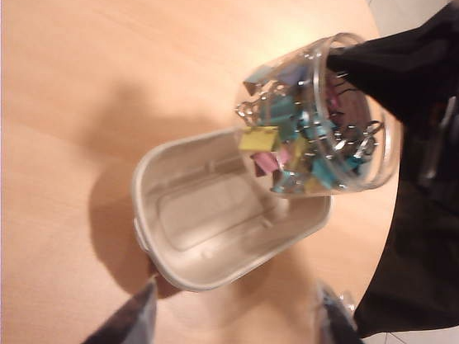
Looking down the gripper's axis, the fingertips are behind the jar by 12.0 centimeters.
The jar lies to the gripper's right.
